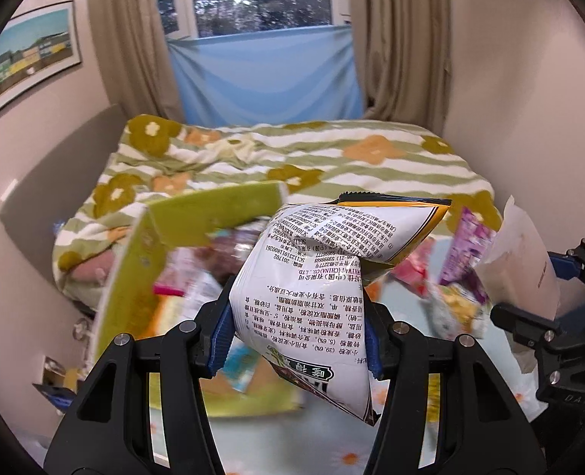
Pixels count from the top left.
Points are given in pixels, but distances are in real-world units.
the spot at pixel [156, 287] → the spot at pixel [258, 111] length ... 135.7 centimeters
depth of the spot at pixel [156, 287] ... 34.0 centimeters
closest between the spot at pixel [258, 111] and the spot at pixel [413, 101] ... the spot at pixel [413, 101]
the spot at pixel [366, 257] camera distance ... 9.0 centimeters
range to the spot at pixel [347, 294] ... 8.3 centimeters
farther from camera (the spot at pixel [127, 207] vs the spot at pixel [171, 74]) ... the spot at pixel [171, 74]
